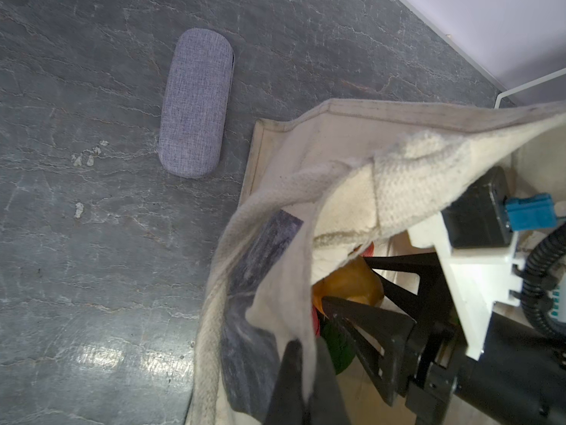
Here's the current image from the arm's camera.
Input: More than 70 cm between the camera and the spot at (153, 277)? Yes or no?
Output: no
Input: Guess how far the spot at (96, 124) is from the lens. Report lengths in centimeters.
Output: 28.1 cm
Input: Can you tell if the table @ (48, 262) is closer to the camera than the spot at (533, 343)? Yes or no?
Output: no
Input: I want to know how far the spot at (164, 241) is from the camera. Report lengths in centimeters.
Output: 29.8 cm
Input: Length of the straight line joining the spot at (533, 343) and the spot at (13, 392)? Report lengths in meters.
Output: 0.410 m
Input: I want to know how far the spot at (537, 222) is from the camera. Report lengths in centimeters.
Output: 10.2 cm
